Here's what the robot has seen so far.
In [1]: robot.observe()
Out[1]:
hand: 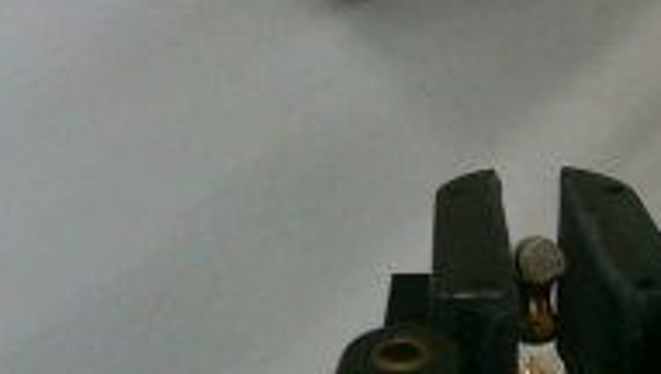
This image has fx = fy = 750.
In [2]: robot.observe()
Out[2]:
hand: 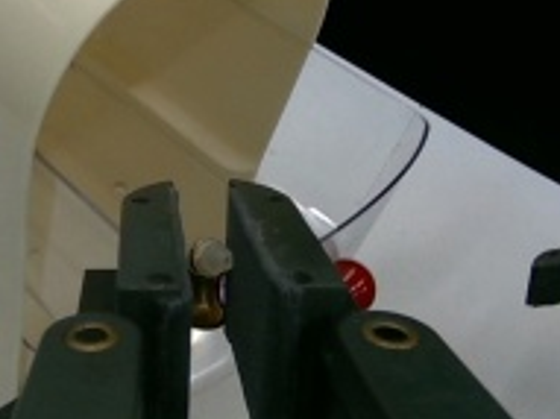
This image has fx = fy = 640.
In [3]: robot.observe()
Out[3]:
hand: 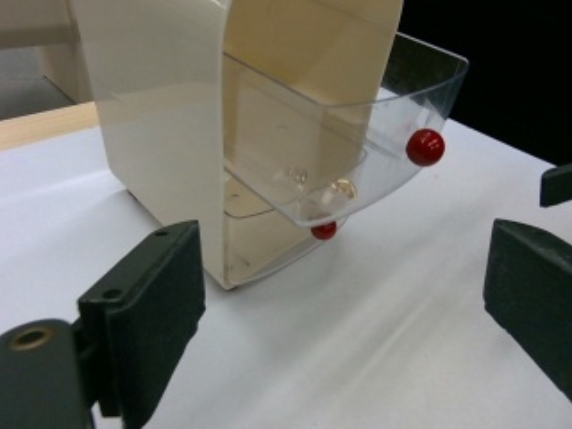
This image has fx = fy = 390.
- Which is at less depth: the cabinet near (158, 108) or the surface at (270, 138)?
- The surface at (270, 138)
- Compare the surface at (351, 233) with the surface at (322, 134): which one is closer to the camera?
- The surface at (322, 134)
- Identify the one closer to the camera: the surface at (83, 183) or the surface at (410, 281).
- The surface at (410, 281)
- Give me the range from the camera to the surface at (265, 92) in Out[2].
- ~258 millimeters
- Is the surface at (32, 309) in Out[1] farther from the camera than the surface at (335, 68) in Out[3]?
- No
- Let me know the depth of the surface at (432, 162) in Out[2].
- ~522 millimeters
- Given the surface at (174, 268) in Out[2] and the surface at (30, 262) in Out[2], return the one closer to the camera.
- The surface at (174, 268) in Out[2]
